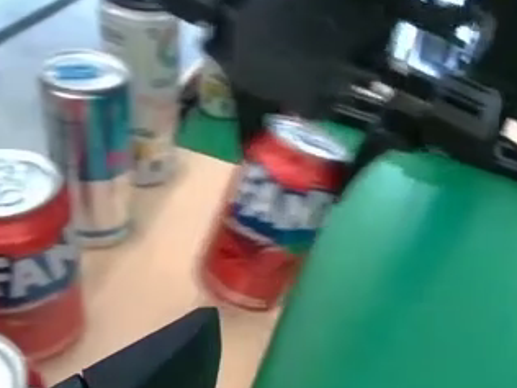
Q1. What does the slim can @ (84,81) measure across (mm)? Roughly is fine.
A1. Approx. 52 millimetres.

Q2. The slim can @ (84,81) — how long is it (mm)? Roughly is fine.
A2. Approx. 140 millimetres.

